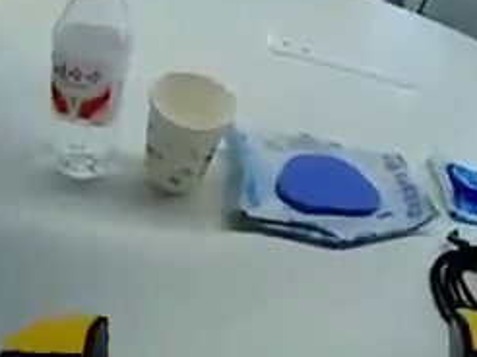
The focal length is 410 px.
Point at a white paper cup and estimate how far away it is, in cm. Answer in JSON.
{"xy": [192, 105], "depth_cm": 29.3}
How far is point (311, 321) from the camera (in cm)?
27.5
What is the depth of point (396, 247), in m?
0.368
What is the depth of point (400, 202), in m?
0.407
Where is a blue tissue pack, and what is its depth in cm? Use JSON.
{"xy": [313, 191], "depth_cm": 37.2}
